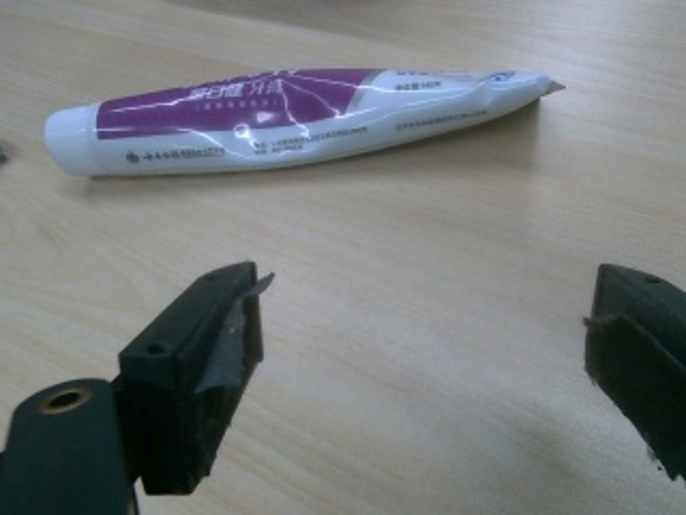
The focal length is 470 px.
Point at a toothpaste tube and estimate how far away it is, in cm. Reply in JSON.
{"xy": [294, 116], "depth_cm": 17.9}
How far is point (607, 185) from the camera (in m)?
0.17
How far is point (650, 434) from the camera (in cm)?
7.9
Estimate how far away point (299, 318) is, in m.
0.16
